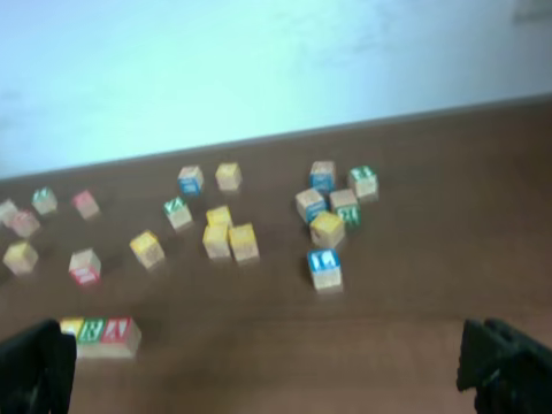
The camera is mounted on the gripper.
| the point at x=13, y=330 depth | 453 mm |
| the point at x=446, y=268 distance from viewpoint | 427 mm |
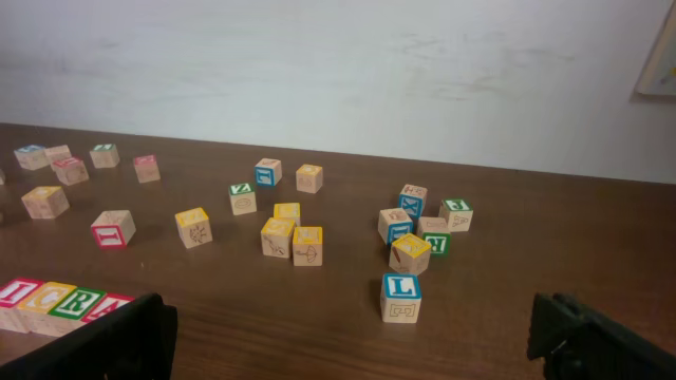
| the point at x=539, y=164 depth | 585 mm |
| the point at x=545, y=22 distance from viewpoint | 484 mm |
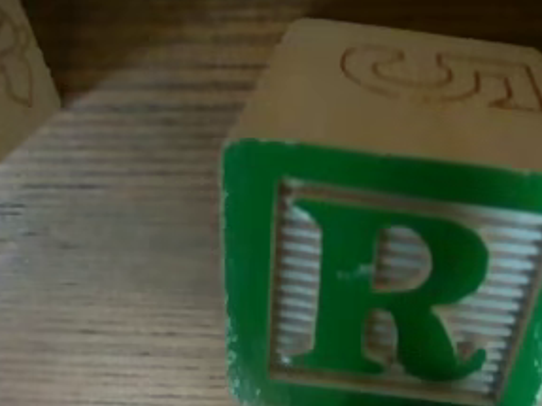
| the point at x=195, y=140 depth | 83 mm |
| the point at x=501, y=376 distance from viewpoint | 54 mm |
